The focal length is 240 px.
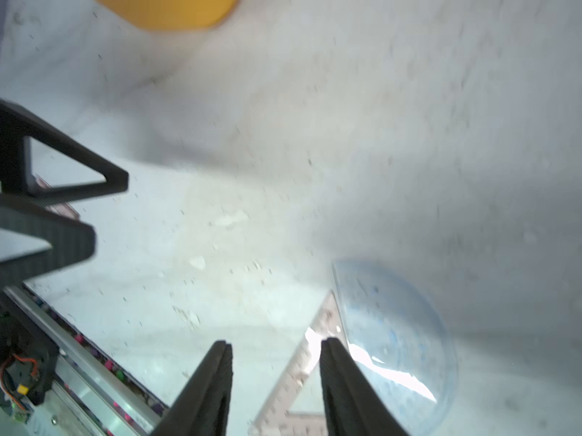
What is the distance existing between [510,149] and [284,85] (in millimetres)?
141

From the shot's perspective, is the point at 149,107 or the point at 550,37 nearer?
the point at 550,37

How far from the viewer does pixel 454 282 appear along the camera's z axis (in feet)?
0.473

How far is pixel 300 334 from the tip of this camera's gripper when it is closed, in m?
0.084

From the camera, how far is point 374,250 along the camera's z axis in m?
0.159

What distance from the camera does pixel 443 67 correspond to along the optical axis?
0.147 m

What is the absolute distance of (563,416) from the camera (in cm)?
12.9

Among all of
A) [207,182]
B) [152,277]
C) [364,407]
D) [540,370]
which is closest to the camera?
[364,407]

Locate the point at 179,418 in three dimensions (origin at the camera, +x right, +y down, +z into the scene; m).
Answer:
(-0.028, 0.046, 0.060)

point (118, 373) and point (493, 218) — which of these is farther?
point (118, 373)

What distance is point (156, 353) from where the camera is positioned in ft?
0.724

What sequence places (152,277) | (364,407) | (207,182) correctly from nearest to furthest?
(364,407) < (207,182) < (152,277)

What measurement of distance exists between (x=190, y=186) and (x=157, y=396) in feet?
0.596

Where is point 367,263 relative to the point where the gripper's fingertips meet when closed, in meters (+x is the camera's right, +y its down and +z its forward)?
(0.054, -0.022, 0.064)

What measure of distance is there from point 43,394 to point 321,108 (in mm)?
431

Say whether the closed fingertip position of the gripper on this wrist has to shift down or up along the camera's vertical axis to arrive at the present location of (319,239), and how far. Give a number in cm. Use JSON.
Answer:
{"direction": "up", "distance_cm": 3.5}

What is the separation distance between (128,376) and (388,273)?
0.262 metres

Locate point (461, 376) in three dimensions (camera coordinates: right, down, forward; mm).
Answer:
(93, 81, 142)

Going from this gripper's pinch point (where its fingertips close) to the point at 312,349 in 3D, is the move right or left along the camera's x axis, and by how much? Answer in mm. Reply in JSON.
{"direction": "right", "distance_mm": 20}

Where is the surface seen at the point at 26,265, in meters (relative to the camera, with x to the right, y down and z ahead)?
(-0.108, 0.018, 0.092)

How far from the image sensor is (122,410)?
238mm

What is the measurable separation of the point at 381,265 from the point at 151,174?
0.216 metres

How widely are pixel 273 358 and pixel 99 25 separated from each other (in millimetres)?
380

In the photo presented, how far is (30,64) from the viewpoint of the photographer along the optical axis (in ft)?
1.050

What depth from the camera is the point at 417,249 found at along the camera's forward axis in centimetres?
15.1

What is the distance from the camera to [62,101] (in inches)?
11.32

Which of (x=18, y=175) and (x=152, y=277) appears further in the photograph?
(x=152, y=277)
